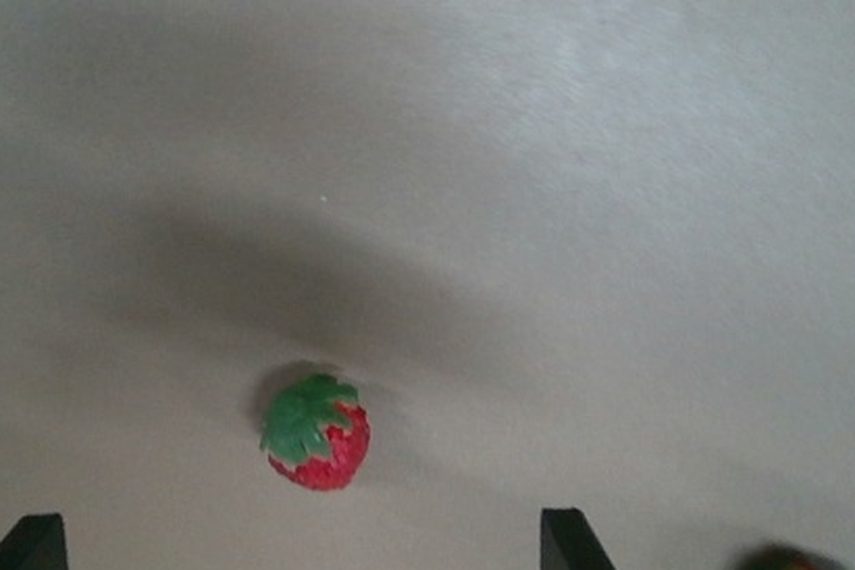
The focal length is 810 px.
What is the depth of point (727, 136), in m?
0.22
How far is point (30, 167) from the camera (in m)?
0.23
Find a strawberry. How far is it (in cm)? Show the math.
Location: (315, 431)
Opposite edges: (293, 478), (341, 384)
Apparent size = √((341 − 293)² + (478 − 384)²) = 106 px
True size ≈ 3.0 cm
Distance = focal length × true size ÷ apparent size = 810 × 3.0 ÷ 106 = 22.9 cm
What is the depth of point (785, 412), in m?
0.24
